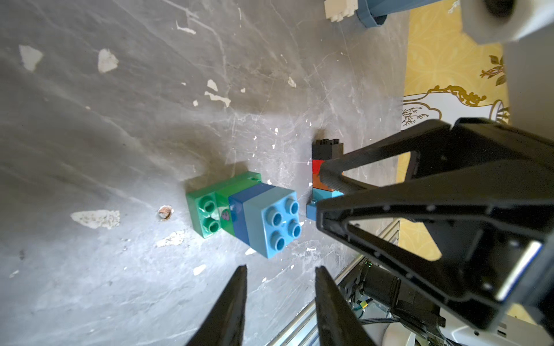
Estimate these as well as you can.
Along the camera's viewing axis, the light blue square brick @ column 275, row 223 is 0.12 meters out.
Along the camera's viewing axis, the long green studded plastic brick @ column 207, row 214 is 0.15 meters out.
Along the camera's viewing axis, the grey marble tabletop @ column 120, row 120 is 0.12 meters out.
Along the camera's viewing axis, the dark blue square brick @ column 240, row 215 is 0.13 meters out.
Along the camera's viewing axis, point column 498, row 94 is 0.49 meters out.
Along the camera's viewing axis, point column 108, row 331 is 0.13 meters out.
